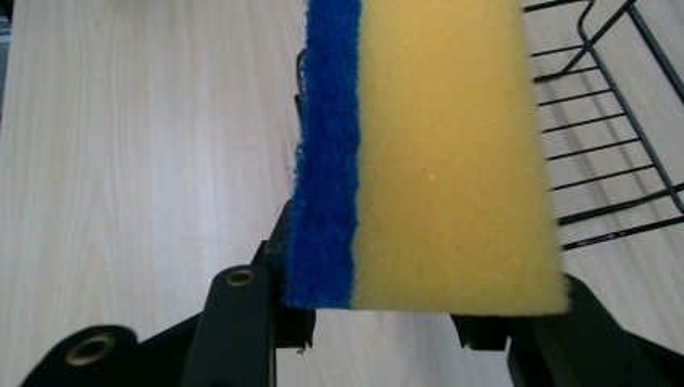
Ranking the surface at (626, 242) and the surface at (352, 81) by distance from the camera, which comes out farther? the surface at (626, 242)
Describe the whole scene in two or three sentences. A black gripper holds a yellow sponge with a blue scouring layer on its left side. Beneath it is a pale surface with a wood-grain look, and a black wire rack or basket sits on the right.
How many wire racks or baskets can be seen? Just one
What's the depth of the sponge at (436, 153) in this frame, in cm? 6.0 centimetres
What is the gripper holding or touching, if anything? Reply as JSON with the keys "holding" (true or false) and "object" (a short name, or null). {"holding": true, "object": "sponge"}
